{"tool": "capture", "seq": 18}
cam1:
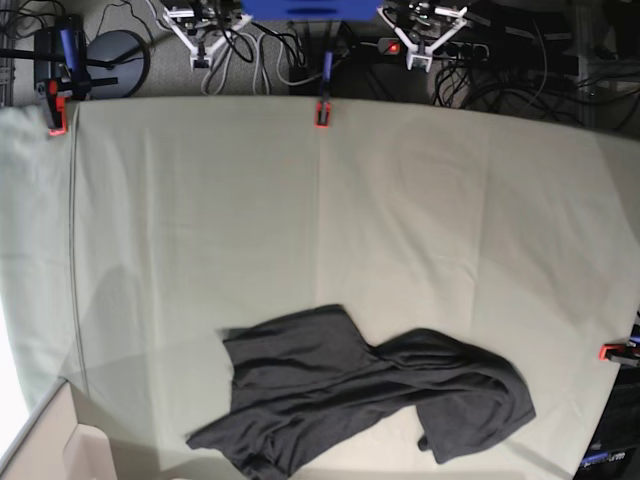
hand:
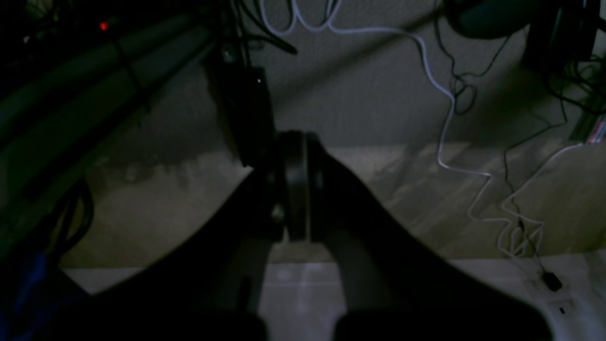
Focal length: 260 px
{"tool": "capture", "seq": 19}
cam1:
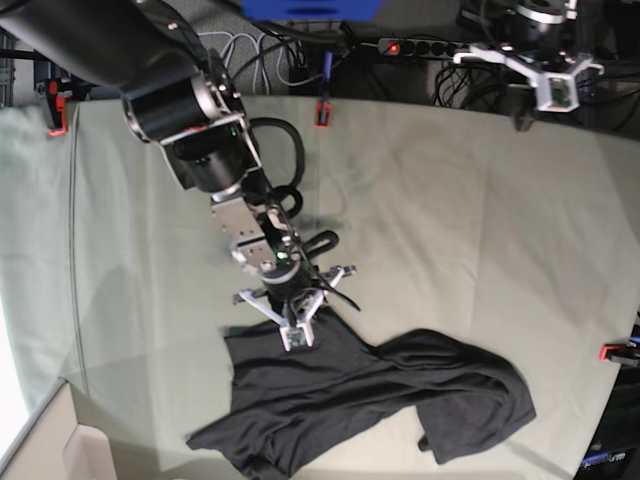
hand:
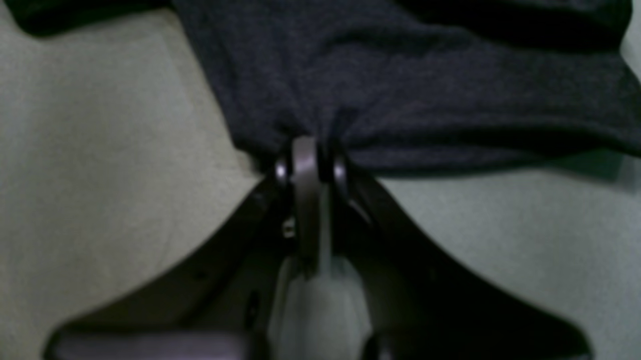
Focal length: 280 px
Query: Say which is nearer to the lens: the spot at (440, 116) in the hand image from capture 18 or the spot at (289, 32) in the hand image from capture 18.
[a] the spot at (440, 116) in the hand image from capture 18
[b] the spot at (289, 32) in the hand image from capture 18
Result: [b] the spot at (289, 32) in the hand image from capture 18
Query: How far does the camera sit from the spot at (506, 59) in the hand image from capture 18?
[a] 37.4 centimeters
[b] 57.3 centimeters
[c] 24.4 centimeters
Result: [b] 57.3 centimeters
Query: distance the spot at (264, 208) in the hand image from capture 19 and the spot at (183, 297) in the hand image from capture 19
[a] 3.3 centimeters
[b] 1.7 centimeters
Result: [a] 3.3 centimeters
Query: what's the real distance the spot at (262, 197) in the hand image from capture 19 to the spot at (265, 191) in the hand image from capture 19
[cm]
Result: 0.3 centimeters
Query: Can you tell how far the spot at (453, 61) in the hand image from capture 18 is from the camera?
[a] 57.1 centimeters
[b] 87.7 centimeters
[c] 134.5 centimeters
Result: [a] 57.1 centimeters
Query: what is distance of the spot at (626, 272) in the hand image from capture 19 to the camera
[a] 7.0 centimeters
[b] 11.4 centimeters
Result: [b] 11.4 centimeters
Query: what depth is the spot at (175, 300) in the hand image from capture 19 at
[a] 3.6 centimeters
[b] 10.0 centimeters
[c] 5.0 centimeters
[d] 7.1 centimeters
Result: [c] 5.0 centimeters
